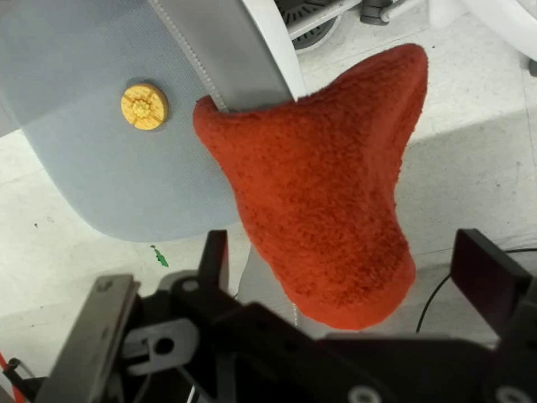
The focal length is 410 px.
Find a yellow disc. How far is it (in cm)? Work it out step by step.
Location: (143, 102)
Edge pixels: (127, 89), (161, 123)
Span in pixels = √((161 − 127)² + (123 − 89)²) = 48 px
Physical span ≈ 7.3 cm
Distance from the camera = focal length × physical span / span in pixels = 410 × 7.3 / 48 = 62.4 cm
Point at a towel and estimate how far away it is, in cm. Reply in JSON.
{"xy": [307, 153], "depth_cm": 16.5}
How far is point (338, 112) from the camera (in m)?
0.164
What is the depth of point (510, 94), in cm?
98.0
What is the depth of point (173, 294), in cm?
11.0
